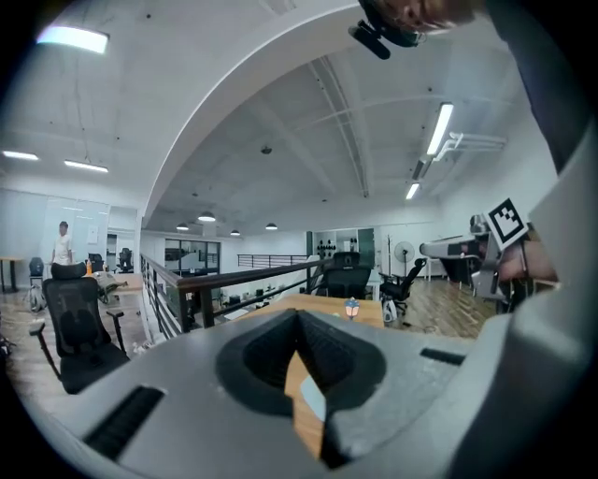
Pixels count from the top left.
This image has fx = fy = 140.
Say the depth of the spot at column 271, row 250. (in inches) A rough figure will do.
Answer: Approximately 249 inches.
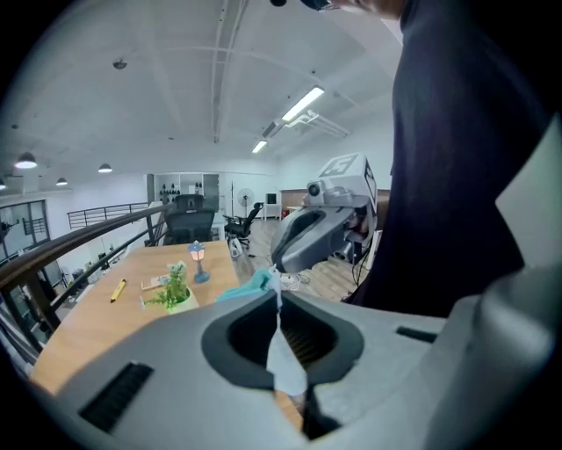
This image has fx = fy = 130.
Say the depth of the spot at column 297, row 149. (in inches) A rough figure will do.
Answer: Approximately 181 inches.
